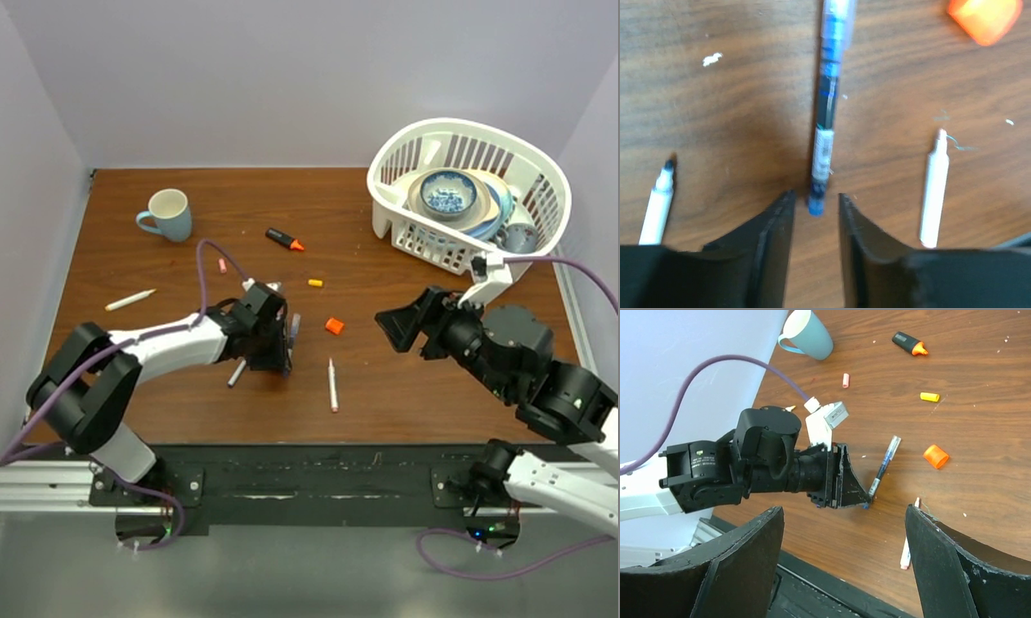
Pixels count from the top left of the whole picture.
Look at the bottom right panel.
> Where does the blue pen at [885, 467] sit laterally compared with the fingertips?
Right by 71 mm
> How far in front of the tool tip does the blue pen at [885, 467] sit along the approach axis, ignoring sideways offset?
Roughly 243 mm
